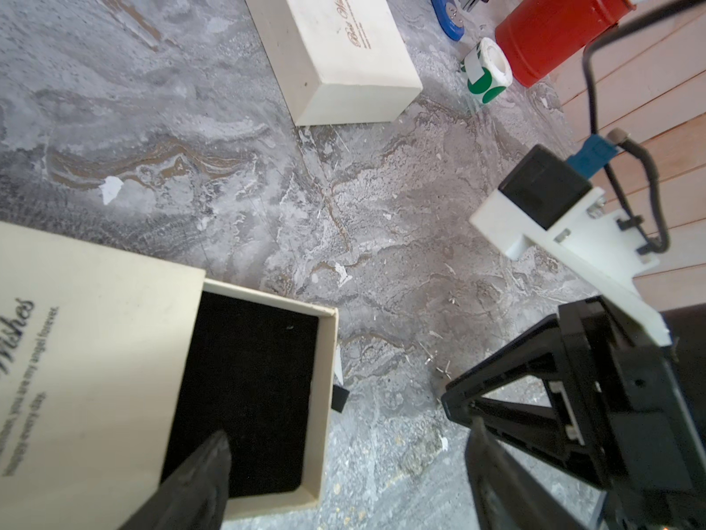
Question: Which of the two, the cream drawer-style jewelry box at (46, 367) or point (208, 206), is further from the camera? Return JSON.
Answer: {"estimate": "point (208, 206)"}

Question: Which of the two, point (14, 130) or point (681, 197), is further from the camera? Return JSON.
Answer: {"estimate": "point (681, 197)"}

Question: Which of the two, point (441, 230) or point (320, 180), is further from the camera? Return JSON.
Answer: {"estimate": "point (441, 230)"}

Question: Which of the two, point (615, 119) or point (592, 360), is further from the camera? Return JSON.
Answer: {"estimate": "point (615, 119)"}

Question: How long would a straight line from point (320, 180) to the cream drawer-style jewelry box at (46, 367) be, in millimeters? A rough figure will do. Return JSON.
Answer: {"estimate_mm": 147}

